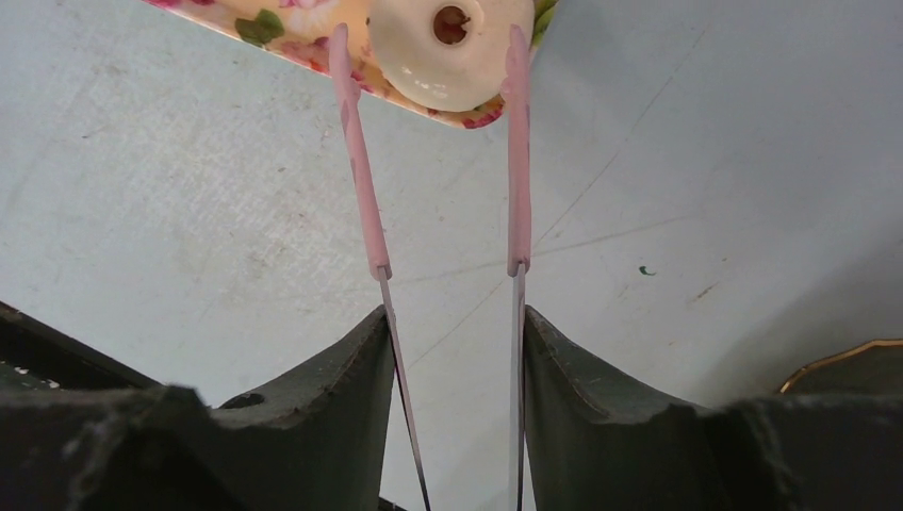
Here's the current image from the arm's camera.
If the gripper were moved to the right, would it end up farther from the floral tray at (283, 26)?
yes
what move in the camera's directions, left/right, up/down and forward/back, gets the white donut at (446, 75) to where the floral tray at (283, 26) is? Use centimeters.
left 7.4 centimetres, up 2.7 centimetres, forward 1.2 centimetres
